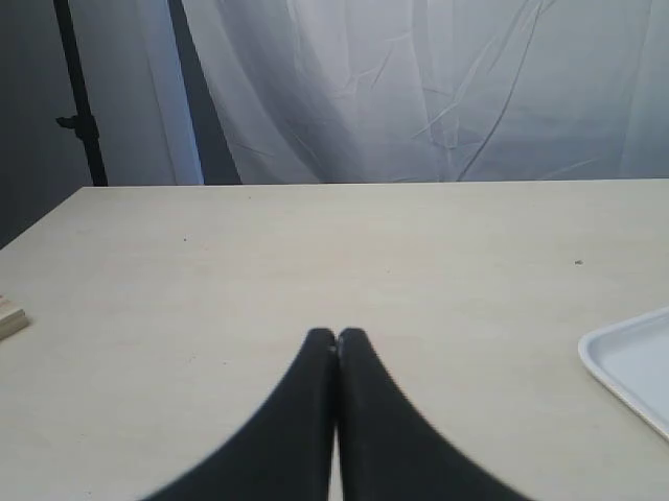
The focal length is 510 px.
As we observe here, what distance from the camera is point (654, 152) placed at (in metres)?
0.660

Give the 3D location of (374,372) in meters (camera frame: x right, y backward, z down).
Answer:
(0.008, -0.094, 0.027)

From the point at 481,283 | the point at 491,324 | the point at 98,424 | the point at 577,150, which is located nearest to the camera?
the point at 98,424

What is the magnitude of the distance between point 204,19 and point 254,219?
274mm

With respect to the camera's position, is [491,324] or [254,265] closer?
[491,324]

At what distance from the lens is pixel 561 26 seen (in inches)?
23.08

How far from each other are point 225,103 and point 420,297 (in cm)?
41.1

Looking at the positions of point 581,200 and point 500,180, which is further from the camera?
point 500,180

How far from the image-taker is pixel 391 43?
0.617 meters

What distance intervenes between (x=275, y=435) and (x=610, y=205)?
1.961 ft

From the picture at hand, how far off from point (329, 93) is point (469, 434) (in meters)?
0.466

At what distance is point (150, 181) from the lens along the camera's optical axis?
0.867m

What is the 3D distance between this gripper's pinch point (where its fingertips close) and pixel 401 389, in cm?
25.6

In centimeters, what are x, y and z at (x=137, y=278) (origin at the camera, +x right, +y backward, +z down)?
(-18.6, -49.4, 4.9)

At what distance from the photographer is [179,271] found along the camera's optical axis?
499 millimetres

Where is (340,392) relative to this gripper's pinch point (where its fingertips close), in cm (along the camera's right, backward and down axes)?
(0.0, 2.9, -0.3)

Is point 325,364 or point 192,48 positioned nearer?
point 325,364

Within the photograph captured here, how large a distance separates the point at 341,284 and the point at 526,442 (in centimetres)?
20.2

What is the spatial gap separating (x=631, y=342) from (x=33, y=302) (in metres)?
0.501

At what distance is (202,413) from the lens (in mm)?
349

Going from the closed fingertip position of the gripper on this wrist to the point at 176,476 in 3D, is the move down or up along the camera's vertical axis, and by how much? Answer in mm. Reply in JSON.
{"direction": "down", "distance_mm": 116}

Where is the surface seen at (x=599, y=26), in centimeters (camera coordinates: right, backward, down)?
(29.9, -58.3, -22.5)

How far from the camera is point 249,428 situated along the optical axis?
0.076 metres

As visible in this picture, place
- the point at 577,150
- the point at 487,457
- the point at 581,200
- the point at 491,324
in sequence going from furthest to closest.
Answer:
the point at 577,150 > the point at 581,200 > the point at 491,324 > the point at 487,457

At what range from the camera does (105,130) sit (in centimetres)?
82.8

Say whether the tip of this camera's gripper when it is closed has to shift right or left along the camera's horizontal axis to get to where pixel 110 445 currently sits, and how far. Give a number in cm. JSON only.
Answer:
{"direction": "left", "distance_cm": 14.4}

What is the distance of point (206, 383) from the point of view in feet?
1.222
